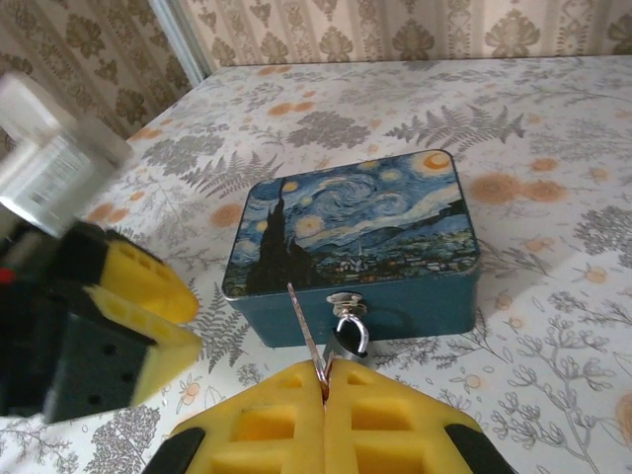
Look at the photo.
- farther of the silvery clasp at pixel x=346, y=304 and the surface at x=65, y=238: the silvery clasp at pixel x=346, y=304
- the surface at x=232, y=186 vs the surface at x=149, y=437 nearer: the surface at x=149, y=437
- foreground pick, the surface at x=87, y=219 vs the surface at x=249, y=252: the surface at x=249, y=252
